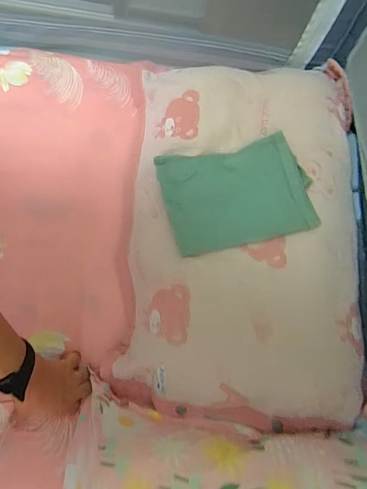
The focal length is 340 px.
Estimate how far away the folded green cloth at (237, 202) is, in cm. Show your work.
Opposite edges: (165, 211), (310, 180)
True size ≈ 21.2 cm
Apparent size = √((310 − 165)² + (211 − 180)²) = 148 px
Depth = focal length × true size ÷ apparent size = 340 × 21.2 ÷ 148 = 48.7 cm
